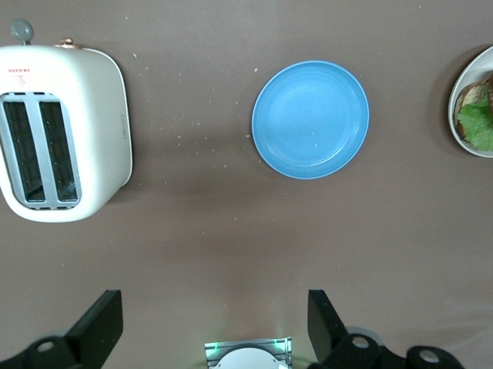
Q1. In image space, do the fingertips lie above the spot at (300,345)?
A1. Yes.

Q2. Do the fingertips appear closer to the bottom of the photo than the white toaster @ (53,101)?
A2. Yes.

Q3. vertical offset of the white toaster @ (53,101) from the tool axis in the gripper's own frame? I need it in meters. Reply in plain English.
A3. Shift 0.134 meters up.

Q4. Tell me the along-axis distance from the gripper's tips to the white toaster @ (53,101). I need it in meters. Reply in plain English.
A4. Roughly 0.216 meters.

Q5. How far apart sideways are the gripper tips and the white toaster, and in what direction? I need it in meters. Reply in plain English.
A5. My estimate is 0.205 meters left.

